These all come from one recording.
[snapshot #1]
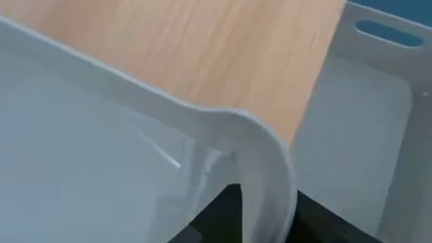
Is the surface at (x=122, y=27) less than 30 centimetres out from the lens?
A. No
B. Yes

B.

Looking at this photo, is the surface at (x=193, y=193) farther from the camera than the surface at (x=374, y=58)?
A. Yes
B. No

B.

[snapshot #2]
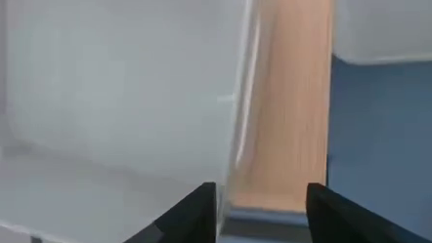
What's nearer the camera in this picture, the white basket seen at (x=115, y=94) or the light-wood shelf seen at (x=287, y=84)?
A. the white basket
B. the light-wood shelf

B.

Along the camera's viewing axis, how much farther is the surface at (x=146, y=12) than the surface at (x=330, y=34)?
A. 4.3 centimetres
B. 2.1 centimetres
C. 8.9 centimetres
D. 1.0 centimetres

A.

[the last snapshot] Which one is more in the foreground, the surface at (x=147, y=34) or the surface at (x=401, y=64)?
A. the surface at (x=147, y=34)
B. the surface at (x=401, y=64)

A.

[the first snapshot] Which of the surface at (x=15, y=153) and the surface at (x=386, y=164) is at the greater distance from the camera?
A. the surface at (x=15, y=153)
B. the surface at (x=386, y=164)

B.

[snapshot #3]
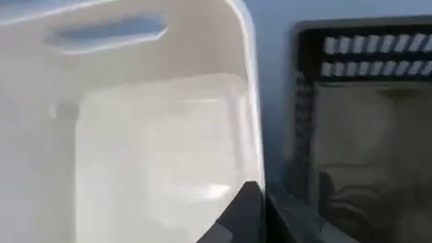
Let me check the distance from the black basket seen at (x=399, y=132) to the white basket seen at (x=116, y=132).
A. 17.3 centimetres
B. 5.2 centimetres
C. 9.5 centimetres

A.

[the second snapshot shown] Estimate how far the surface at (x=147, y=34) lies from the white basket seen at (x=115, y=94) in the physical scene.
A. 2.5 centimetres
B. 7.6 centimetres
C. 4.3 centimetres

C.

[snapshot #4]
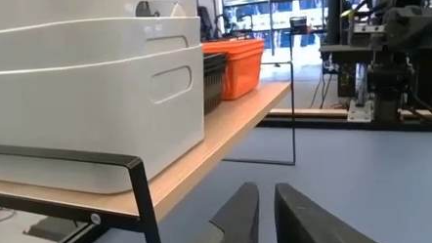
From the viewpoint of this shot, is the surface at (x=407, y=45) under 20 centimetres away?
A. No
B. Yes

A.

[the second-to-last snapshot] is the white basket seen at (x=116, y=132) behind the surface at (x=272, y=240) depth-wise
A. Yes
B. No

A.

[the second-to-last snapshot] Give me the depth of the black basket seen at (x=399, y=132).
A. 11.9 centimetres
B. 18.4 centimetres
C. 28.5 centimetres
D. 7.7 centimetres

B.

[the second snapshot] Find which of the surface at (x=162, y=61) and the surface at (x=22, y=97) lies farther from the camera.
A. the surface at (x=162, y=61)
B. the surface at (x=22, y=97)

B.

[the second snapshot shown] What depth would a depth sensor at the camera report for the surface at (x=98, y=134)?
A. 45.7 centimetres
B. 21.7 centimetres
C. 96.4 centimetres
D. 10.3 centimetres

B.

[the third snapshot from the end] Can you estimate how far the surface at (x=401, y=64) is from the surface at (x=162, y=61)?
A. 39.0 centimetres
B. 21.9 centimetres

B.

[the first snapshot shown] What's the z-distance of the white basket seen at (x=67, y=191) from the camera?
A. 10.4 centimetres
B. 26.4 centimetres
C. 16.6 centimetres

C.

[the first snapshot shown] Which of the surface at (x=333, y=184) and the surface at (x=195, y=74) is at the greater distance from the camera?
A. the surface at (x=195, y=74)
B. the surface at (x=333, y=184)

B.

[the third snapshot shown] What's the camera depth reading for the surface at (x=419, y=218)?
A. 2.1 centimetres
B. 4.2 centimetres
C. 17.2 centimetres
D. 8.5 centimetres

C.

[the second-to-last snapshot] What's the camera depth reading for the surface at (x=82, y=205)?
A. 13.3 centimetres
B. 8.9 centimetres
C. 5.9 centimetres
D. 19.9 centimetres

D.

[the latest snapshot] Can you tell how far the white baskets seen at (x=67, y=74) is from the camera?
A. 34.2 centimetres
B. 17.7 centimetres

B.

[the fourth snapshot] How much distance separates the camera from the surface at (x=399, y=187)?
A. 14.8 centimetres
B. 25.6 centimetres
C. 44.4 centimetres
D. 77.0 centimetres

C.

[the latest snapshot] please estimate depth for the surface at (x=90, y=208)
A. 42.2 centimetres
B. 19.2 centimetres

B.

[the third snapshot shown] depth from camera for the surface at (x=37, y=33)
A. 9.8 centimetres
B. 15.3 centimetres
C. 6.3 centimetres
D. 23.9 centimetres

B.

